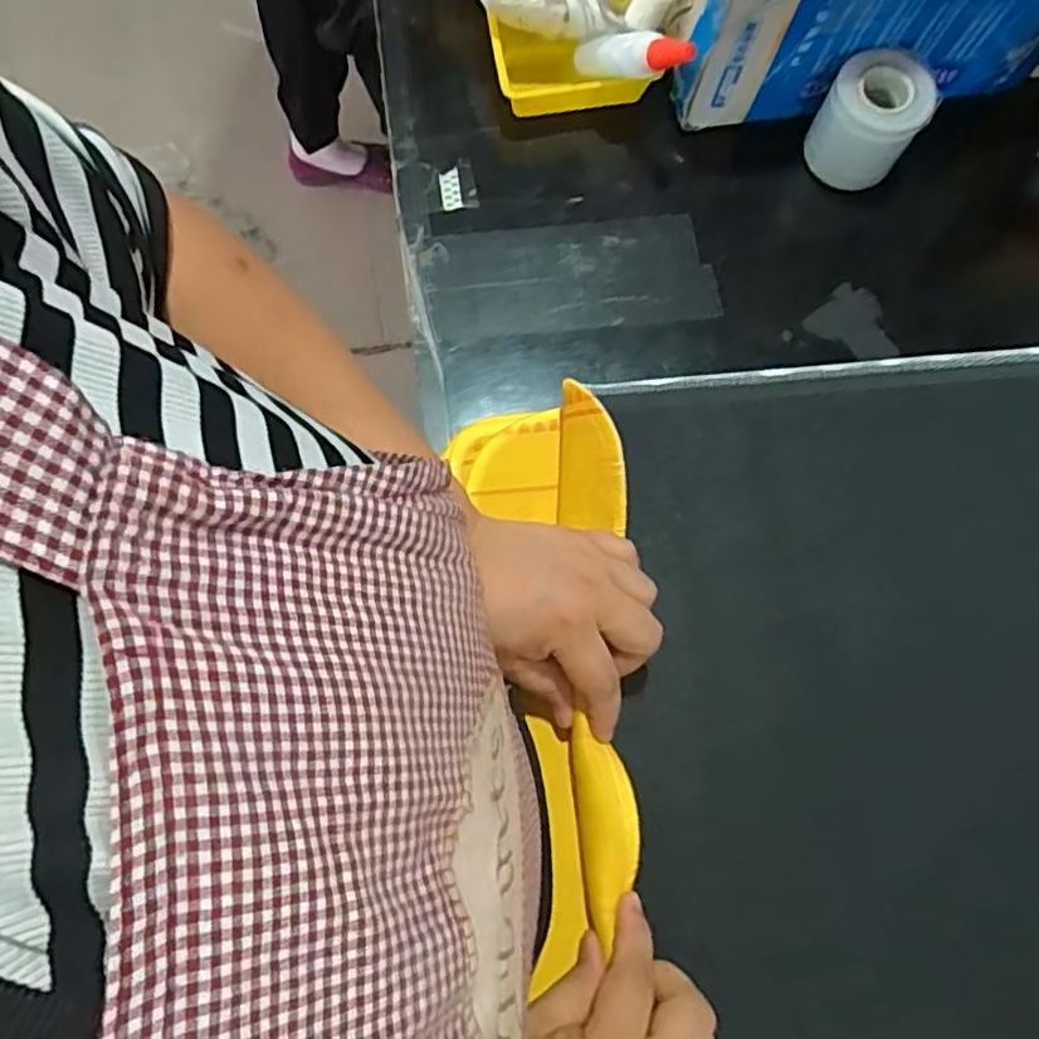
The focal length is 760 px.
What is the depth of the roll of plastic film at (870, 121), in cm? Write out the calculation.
Opposite edges: (914, 57), (817, 180)
Actual size ≈ 11.2 cm
Size in pixels = √((914 − 817)² + (180 − 57)²) = 157 px
Distance from the camera = focal length × actual size ÷ size in pixels = 760 × 11.2 ÷ 157 = 54.2 cm
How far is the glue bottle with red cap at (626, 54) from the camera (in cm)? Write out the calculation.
Opposite edges: (574, 54), (694, 54)
Actual size ≈ 8.2 cm
Size in pixels = 694 − 574 = 120 px
Distance from the camera = focal length × actual size ÷ size in pixels = 760 × 8.2 ÷ 120 = 51.9 cm
